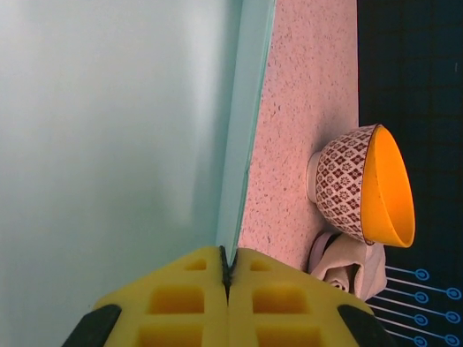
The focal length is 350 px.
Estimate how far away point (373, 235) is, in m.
0.294
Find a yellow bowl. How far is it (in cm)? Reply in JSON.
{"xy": [393, 188], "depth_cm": 35.8}
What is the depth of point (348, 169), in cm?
29.5
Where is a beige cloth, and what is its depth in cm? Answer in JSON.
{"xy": [352, 265], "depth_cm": 30.2}
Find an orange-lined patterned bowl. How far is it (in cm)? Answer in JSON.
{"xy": [358, 184], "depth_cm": 28.5}
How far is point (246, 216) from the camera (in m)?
0.251
